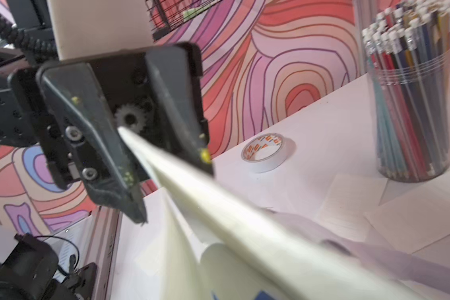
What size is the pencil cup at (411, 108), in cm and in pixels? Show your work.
Real span ≈ 16.1 cm
Endpoints: (411, 51), (412, 181)
Span in pixels = √((412 − 411)² + (181 − 51)²) = 130 px
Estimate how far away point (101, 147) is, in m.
0.124
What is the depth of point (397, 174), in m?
0.365
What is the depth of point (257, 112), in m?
0.680
